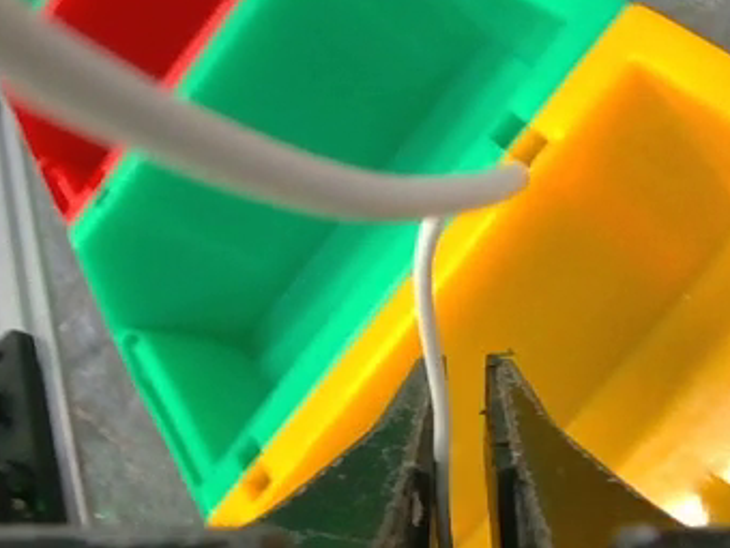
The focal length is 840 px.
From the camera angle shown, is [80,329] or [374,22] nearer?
[374,22]

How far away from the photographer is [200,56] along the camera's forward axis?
251mm

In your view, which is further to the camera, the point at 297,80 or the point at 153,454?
the point at 153,454

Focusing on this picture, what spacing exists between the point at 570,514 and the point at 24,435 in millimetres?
348

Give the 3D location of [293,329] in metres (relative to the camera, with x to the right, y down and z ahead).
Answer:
(-0.024, 0.020, 0.303)

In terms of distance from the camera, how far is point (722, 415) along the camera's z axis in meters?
0.19

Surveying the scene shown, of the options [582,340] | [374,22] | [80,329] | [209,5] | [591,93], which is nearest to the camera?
[591,93]

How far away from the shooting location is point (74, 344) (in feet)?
1.31

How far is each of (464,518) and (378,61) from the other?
0.14m

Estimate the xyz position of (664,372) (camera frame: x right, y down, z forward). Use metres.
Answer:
(0.076, 0.025, 0.204)

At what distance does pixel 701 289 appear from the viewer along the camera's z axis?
204mm

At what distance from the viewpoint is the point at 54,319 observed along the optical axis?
41.8 cm

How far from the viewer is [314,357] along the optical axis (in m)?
0.18

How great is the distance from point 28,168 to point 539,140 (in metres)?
0.40

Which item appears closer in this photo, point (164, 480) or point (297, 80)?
point (297, 80)

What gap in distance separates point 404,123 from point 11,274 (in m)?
0.27

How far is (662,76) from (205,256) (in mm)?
176

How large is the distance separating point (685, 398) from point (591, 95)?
0.09m

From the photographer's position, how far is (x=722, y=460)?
188mm

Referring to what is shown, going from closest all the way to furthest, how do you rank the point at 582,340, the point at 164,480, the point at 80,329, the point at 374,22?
the point at 582,340
the point at 374,22
the point at 164,480
the point at 80,329

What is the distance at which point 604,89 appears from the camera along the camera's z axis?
151 millimetres

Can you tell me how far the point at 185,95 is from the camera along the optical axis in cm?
24.9

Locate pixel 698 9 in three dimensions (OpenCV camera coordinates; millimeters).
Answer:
(99, -79, 238)
